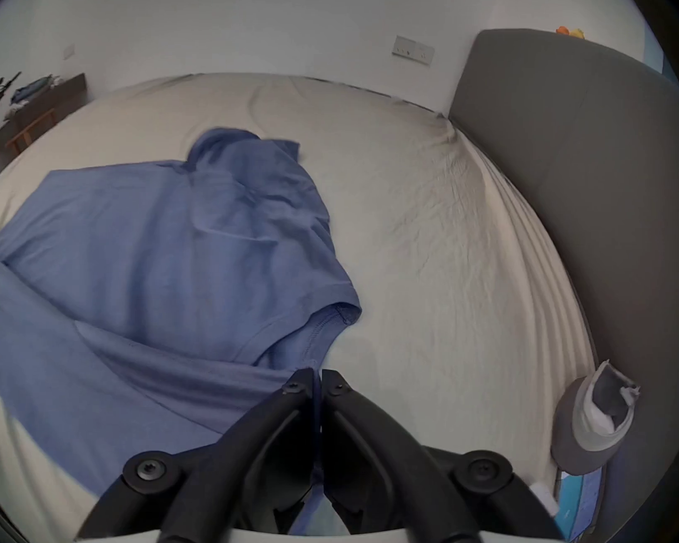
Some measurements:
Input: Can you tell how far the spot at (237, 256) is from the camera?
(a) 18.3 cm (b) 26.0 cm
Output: a
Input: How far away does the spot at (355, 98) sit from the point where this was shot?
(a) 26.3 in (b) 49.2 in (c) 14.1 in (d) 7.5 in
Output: a
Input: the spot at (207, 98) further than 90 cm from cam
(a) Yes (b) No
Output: b
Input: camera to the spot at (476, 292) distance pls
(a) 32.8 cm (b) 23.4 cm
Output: b
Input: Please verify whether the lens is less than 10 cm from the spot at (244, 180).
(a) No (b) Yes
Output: a
